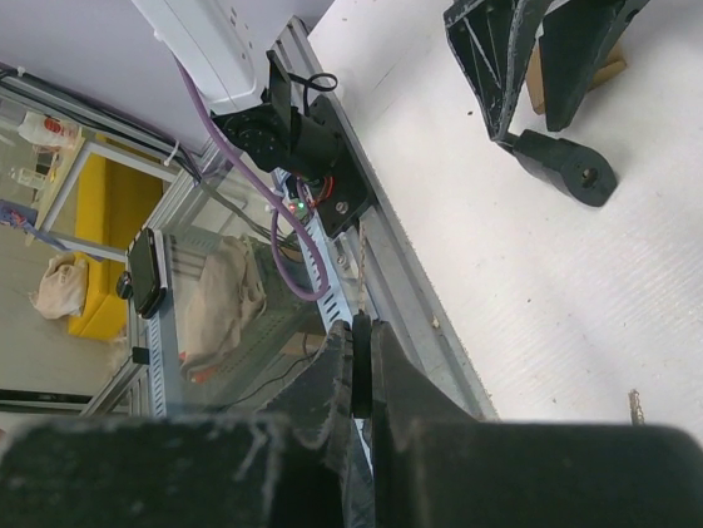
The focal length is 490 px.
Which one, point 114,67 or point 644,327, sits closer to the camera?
point 644,327

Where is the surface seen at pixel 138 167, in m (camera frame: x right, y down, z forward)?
(-0.911, -0.413, 2.118)

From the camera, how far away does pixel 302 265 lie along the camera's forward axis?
561 millimetres

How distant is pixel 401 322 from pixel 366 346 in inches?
12.26

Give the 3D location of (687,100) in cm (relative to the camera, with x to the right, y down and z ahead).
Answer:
(21.3, -10.3, 29.9)

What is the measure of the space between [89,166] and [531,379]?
332.8cm

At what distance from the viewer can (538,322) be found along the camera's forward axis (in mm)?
332

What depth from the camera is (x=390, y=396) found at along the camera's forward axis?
86 millimetres

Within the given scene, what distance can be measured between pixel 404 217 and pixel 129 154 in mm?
1904

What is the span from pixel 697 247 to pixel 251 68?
0.35m

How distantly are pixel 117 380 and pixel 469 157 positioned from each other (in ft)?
2.24

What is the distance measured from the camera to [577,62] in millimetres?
305

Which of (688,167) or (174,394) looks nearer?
(688,167)

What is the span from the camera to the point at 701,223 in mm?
275

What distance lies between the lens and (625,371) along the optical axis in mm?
283

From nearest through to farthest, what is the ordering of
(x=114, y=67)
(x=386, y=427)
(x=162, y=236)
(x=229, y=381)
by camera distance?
(x=386, y=427)
(x=229, y=381)
(x=114, y=67)
(x=162, y=236)

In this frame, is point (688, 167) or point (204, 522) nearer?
point (204, 522)

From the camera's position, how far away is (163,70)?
0.74 metres

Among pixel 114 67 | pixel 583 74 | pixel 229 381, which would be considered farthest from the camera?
pixel 114 67

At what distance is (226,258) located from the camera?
0.78m

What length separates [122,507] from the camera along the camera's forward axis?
31mm

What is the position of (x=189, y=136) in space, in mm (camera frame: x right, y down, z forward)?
(-273, -216, 836)

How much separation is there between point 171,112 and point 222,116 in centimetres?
40.5
